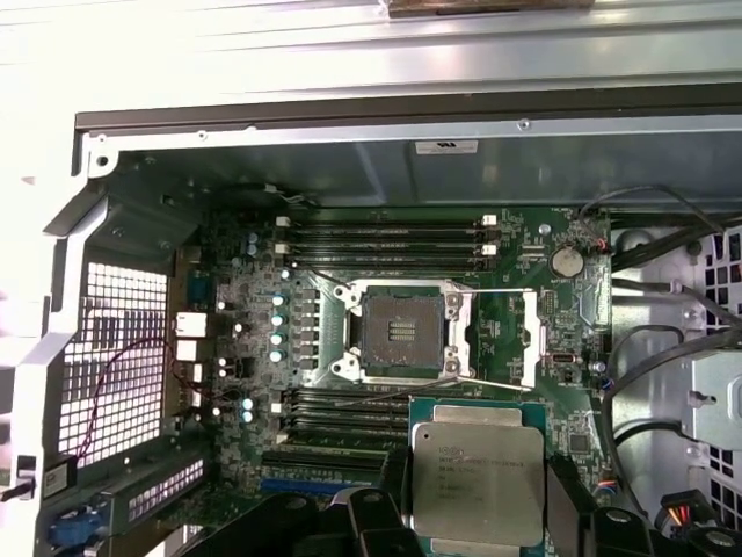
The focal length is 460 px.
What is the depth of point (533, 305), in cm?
26.1
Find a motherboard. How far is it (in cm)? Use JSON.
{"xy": [364, 312], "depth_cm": 32.0}
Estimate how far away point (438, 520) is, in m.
0.138
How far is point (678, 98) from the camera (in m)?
0.168
